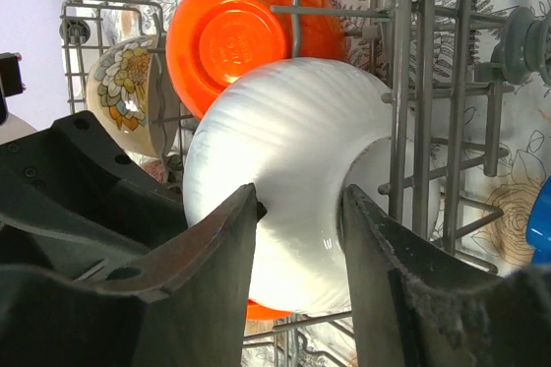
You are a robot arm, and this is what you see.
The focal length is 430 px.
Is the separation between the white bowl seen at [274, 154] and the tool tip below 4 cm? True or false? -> true
